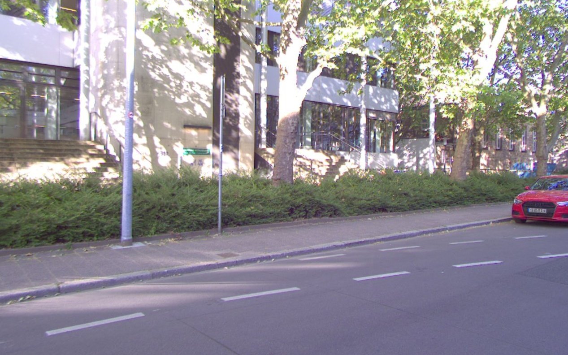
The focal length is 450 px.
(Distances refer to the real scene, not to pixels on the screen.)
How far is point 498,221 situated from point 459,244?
4970mm

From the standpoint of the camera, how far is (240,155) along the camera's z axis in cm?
1943

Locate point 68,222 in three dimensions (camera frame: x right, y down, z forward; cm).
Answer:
(-373, 76, 771)

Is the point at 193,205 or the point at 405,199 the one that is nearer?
the point at 193,205

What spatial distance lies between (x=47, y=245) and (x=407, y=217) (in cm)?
914

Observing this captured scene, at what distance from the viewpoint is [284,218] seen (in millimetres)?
10691

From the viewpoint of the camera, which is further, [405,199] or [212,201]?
[405,199]

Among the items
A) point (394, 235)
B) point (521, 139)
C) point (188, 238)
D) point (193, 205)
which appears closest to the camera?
point (188, 238)

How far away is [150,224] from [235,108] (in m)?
11.2

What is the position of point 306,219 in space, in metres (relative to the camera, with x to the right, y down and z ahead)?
(0.56, 1.00, 11.03)

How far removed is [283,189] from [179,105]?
8164 millimetres

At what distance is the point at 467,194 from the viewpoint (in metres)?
16.1

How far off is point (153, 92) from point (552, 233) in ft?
44.6

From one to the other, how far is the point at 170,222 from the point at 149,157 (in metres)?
8.44

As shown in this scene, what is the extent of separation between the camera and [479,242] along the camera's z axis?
9.31m

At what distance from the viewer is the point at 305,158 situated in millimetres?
21653

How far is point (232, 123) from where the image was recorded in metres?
19.2

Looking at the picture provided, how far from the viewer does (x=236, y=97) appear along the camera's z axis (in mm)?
19153

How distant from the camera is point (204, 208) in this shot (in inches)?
374

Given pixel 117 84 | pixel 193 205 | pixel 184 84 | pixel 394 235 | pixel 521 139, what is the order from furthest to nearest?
pixel 521 139, pixel 184 84, pixel 117 84, pixel 394 235, pixel 193 205

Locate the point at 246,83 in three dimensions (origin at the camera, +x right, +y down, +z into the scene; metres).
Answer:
(-1.67, -4.00, 19.56)

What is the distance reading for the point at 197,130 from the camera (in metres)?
18.0

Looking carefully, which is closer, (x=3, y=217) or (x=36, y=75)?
(x=3, y=217)
